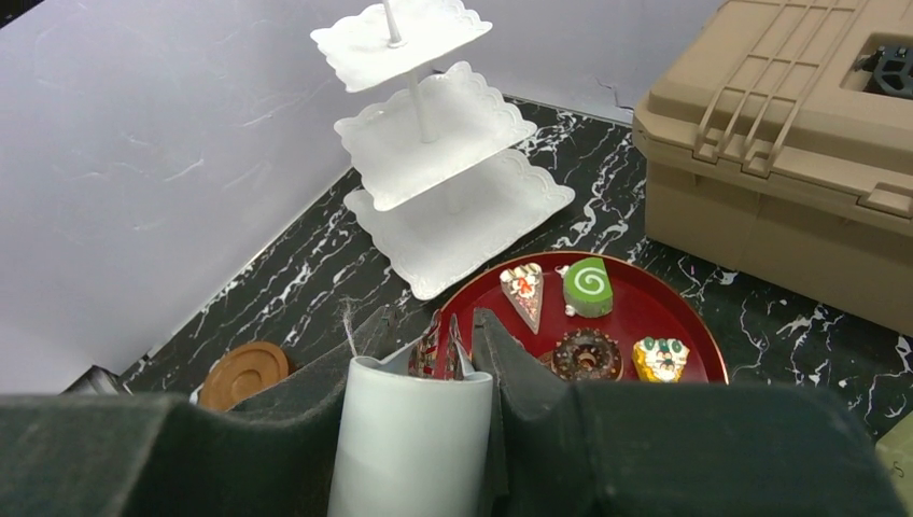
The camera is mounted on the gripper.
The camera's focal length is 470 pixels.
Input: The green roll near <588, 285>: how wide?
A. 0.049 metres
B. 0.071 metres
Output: A
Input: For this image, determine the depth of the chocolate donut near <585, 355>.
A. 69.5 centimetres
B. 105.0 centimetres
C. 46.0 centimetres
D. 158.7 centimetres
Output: C
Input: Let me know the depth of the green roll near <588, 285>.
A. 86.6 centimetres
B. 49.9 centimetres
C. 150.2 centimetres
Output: B
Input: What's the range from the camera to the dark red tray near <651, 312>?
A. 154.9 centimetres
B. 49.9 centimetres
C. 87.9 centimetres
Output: B
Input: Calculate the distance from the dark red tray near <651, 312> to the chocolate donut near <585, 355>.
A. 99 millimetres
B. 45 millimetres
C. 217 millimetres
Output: A
